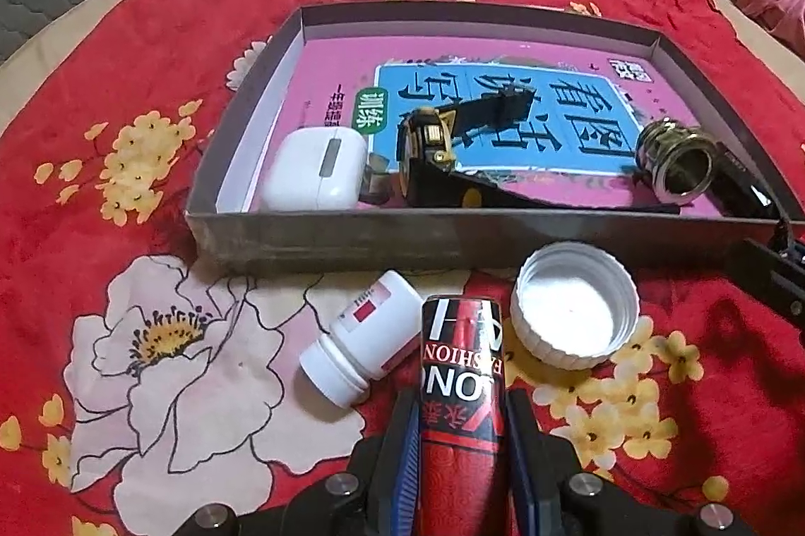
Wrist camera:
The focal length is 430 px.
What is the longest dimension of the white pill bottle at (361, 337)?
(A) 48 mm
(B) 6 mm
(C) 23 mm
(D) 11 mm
A
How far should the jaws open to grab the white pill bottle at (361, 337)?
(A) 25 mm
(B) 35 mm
A
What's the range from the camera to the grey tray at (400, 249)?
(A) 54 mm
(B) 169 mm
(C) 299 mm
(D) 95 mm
B
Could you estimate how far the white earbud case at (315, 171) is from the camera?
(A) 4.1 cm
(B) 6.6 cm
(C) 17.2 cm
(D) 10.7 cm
C
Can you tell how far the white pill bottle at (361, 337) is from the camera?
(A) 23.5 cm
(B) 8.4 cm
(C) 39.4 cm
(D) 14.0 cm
D
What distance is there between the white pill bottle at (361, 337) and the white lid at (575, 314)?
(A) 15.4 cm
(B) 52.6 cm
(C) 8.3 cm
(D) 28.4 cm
C
